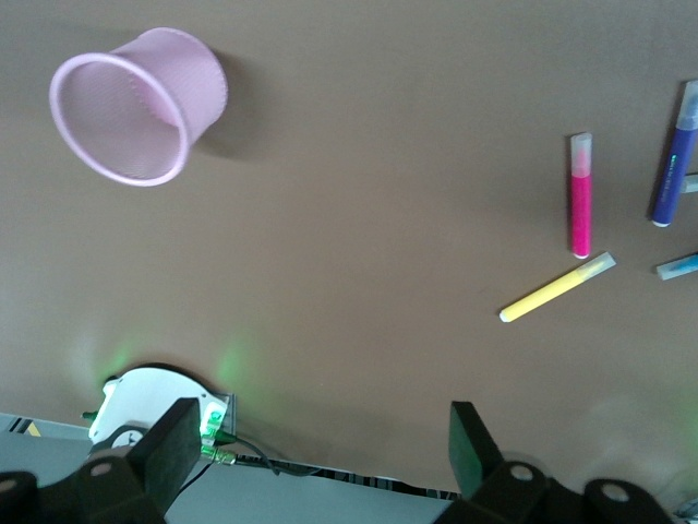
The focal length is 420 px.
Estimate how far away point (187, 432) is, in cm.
14.1
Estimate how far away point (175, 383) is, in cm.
60.9
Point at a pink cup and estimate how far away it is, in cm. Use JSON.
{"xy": [132, 108], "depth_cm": 35.0}
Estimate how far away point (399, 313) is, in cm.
50.9
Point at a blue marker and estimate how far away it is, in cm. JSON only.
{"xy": [665, 202], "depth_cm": 37.8}
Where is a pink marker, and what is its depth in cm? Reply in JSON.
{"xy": [580, 141], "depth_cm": 35.1}
